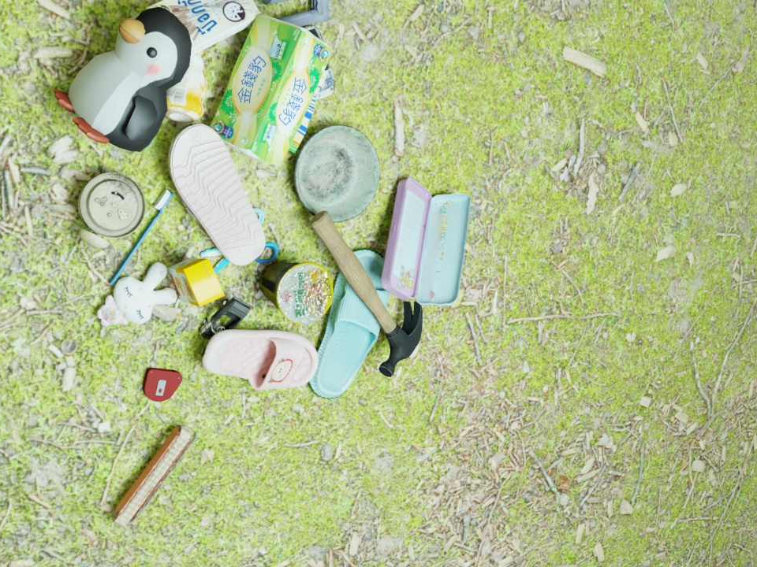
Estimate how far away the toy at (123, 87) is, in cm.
97.3
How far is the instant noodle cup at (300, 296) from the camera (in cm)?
116.2
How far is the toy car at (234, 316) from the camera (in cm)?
115.0
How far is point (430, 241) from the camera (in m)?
1.21
